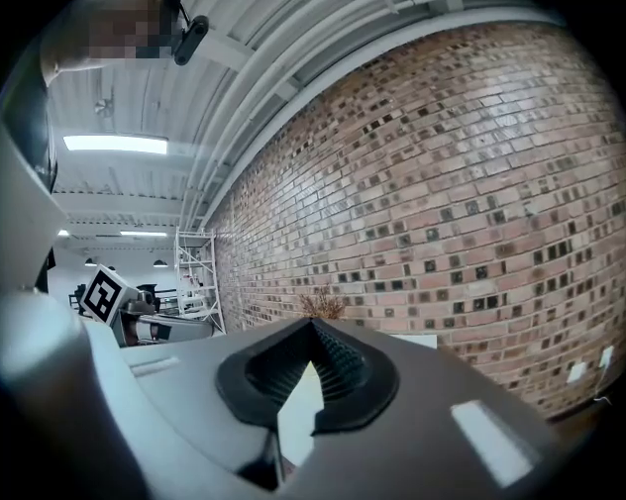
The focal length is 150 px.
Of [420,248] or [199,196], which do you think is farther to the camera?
[199,196]

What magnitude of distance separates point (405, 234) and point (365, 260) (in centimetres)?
21.2

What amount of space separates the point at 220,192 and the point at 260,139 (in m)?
1.334

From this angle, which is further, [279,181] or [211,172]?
[211,172]

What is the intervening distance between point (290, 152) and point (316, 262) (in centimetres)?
85.2

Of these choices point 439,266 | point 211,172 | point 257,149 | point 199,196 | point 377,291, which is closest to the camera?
point 439,266

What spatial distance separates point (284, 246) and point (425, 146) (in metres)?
0.988

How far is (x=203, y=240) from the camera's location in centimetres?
233.2

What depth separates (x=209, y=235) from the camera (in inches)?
90.18

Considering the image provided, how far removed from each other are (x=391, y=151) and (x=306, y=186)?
1.751 ft

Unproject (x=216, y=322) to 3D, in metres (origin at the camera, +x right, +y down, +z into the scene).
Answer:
(-1.735, 1.311, 2.279)

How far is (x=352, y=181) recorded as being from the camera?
70.7 cm

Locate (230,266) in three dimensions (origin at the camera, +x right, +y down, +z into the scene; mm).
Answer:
(-1073, 222, 1794)

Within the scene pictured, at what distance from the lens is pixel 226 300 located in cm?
199.1

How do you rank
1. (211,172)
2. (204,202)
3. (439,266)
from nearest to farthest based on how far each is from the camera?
(439,266) < (211,172) < (204,202)

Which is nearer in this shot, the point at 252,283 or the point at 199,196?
the point at 252,283

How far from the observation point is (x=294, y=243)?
3.231ft

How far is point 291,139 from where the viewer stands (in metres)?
1.013

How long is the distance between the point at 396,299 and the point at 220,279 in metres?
2.428

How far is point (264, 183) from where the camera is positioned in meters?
1.240

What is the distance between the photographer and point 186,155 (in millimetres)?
1636

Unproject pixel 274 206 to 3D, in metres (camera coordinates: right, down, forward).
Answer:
(-0.301, -0.344, 1.132)

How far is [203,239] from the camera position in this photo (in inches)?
89.66
